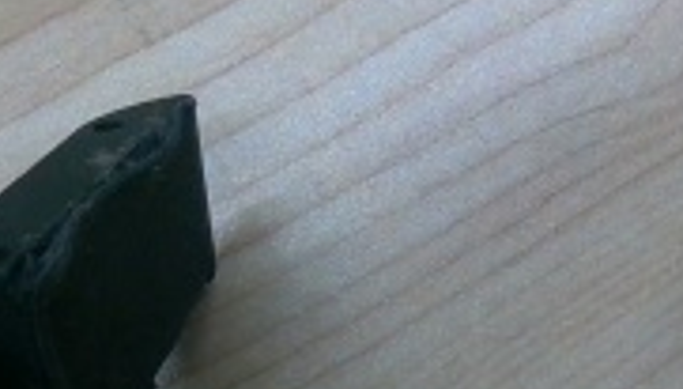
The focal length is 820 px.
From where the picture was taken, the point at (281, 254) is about 10.4 cm away.
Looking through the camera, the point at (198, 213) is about 9.0 cm away.
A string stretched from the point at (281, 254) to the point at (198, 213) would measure 1.6 cm.
